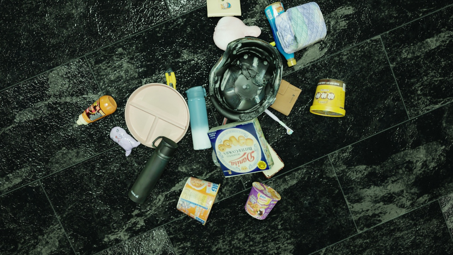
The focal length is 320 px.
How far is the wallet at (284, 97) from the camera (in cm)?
116.4
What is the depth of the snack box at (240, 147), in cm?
110.6
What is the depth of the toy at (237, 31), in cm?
112.3
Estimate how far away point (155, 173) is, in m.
1.10
